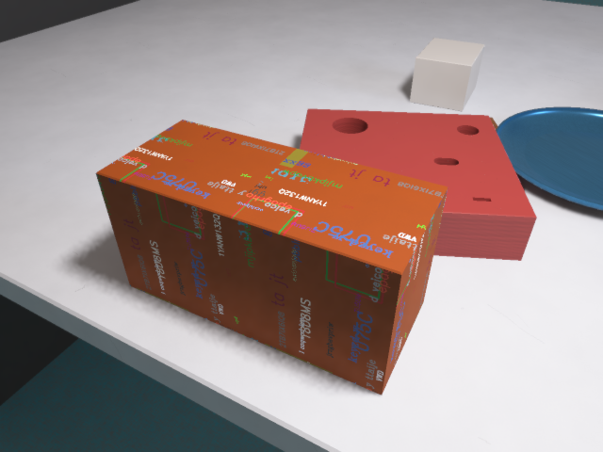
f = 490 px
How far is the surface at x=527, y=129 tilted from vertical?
Roughly 75°.
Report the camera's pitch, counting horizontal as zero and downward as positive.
Roughly 38°.
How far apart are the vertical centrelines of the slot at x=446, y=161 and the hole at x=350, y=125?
Roughly 10.0 cm.
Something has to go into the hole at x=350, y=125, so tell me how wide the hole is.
Roughly 3.3 cm.
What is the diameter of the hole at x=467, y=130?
Roughly 2.0 cm.
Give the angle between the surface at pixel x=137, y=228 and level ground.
Roughly 90°.
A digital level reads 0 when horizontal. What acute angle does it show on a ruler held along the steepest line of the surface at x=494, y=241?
Roughly 90°.
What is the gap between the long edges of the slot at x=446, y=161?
Roughly 1.1 cm.
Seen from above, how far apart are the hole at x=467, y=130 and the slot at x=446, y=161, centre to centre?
Roughly 6.5 cm.
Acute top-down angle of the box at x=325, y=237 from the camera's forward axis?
Roughly 62°.
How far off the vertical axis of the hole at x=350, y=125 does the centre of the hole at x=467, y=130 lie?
Roughly 10.7 cm.
